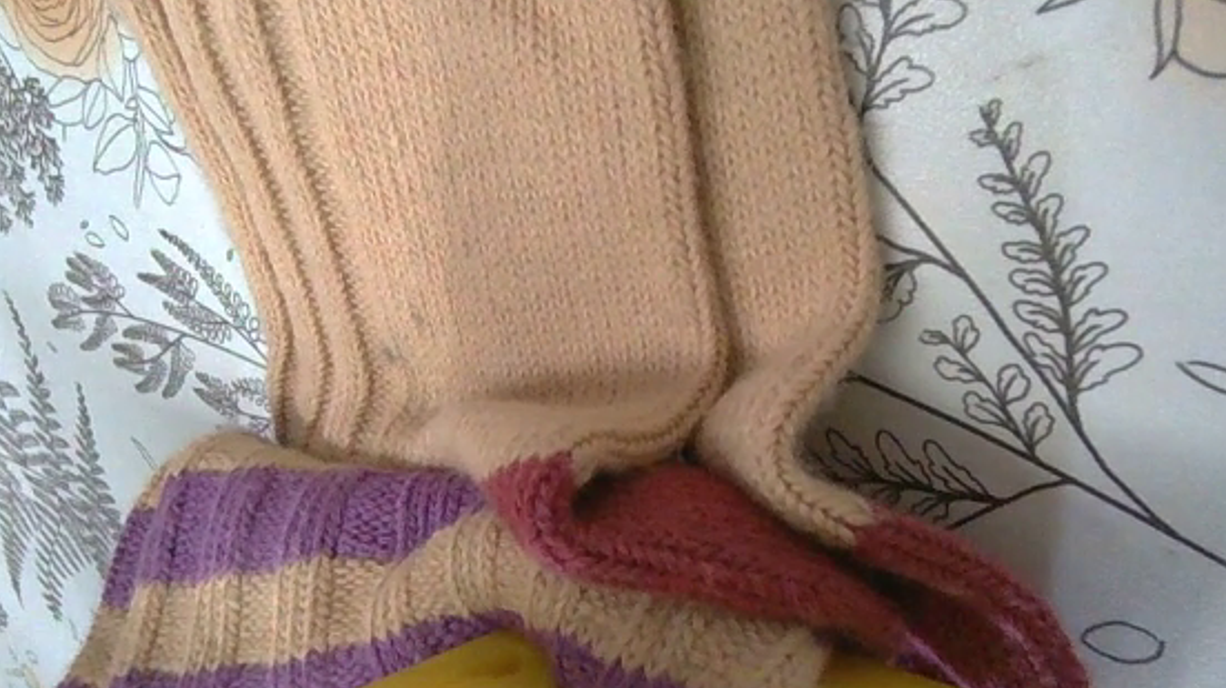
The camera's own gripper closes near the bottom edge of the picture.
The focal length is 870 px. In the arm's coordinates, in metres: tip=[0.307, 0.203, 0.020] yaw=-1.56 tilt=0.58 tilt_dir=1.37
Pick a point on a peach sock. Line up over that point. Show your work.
Peach sock: at (511, 127)
Where the gripper would land: (694, 595)
Error right in the image ≈ -0.017 m
Error up in the image ≈ 0.054 m
Image right, in the arm's axes = (cos(yaw), sin(yaw)) = (cos(-1.56), sin(-1.56)) = (0.011, -1.000)
Image up, in the arm's axes = (-sin(yaw), cos(yaw)) = (1.000, 0.011)
Move = error right · image right + error up · image up = -0.017 · (0.011, -1.000) + 0.054 · (1.000, 0.011) = (0.054, 0.018) m
Target = tip + move = (0.307, 0.203) + (0.054, 0.018) = (0.361, 0.221) m
Distance to move = √(0.054² + 0.018²) = 0.057 m
Already lined up (within 0.02 m)? 0.057 ≥ 0.02, so no
